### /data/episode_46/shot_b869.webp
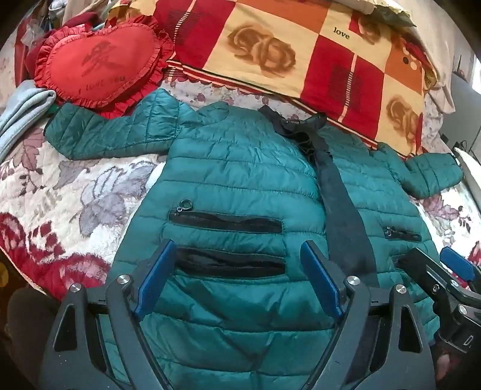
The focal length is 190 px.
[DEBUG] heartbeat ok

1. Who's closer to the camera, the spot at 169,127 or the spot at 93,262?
the spot at 93,262
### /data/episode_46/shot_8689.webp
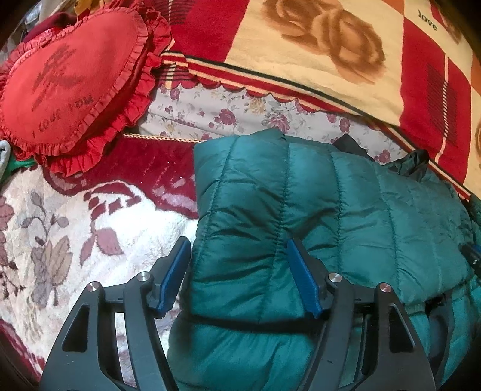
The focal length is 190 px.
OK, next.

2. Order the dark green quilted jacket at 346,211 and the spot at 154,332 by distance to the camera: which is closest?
the spot at 154,332
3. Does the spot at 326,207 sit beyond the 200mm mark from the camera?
nope
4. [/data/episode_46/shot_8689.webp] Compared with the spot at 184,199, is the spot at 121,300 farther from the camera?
nope
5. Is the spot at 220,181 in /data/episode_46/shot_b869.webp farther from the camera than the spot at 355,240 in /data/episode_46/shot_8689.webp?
yep
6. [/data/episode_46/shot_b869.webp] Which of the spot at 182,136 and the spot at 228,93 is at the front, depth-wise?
the spot at 182,136
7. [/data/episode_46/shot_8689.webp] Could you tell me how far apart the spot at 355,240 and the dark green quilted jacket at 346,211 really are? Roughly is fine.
~23mm
